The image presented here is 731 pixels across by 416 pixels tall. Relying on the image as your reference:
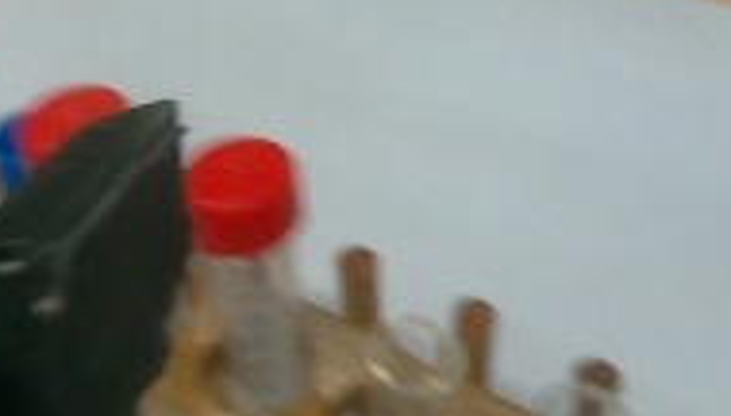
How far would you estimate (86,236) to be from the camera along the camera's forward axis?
0.070 metres

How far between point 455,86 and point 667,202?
102 mm

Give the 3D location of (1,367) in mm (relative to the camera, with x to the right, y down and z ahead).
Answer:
(-28, 12, 68)

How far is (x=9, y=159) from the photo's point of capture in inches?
6.39

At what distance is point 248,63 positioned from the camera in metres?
0.377

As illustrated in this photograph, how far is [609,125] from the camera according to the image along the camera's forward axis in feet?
1.098

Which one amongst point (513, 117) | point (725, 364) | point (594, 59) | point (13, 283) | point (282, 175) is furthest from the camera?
point (594, 59)

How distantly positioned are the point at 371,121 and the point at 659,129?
0.116 meters

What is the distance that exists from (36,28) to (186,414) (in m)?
0.301

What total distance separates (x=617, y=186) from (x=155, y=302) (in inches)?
9.95

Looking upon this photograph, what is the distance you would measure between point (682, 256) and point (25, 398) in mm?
257

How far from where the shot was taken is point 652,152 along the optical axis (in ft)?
1.055

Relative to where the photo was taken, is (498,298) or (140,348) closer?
(140,348)

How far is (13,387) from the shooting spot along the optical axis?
69 millimetres

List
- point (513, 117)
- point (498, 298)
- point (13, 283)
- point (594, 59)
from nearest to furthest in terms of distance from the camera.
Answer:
point (13, 283) → point (498, 298) → point (513, 117) → point (594, 59)

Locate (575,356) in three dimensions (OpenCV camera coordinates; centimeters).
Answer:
(6.5, 4.5, 26.4)

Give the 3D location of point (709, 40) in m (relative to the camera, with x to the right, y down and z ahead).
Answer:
(0.156, -0.076, 0.367)

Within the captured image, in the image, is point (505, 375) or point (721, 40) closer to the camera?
point (505, 375)

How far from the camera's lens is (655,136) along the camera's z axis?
32.8 cm

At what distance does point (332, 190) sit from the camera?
1.046ft

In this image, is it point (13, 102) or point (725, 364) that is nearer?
point (725, 364)

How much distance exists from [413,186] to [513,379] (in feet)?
0.287

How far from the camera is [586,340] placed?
10.54 inches
